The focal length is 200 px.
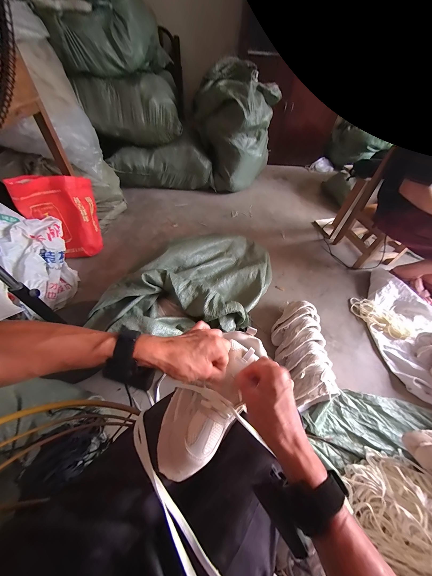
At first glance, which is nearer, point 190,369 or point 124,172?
point 190,369

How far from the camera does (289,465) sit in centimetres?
20.7

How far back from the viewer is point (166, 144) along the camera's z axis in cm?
140.4

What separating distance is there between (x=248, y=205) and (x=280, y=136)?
0.918 metres

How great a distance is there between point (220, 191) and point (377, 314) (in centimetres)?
137.5

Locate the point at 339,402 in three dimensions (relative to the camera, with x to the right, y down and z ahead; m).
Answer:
(0.471, 0.435, 0.757)

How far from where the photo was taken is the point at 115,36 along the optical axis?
100.4 centimetres

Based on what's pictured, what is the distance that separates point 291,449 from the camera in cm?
21.2

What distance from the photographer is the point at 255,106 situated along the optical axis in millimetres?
1252

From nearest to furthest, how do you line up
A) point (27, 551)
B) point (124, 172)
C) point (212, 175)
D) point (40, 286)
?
point (27, 551) → point (40, 286) → point (124, 172) → point (212, 175)

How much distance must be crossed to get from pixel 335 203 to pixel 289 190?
44.1cm

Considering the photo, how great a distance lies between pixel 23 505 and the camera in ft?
1.082

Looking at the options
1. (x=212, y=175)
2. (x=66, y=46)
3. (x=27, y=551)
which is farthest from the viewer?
(x=212, y=175)

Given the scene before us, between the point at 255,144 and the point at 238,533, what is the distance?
1.832 m

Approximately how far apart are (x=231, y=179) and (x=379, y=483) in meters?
1.757

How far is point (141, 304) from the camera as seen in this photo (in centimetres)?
79.3

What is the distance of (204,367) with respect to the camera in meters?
0.273

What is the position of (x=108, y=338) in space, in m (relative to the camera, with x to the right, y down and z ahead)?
(-0.132, 0.062, 0.244)

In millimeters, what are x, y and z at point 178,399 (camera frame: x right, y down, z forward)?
(-68, 202, 359)

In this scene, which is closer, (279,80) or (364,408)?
(364,408)

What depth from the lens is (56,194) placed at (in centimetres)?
94.9

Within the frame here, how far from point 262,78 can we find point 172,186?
1.128 metres

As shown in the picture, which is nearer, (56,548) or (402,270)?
(56,548)
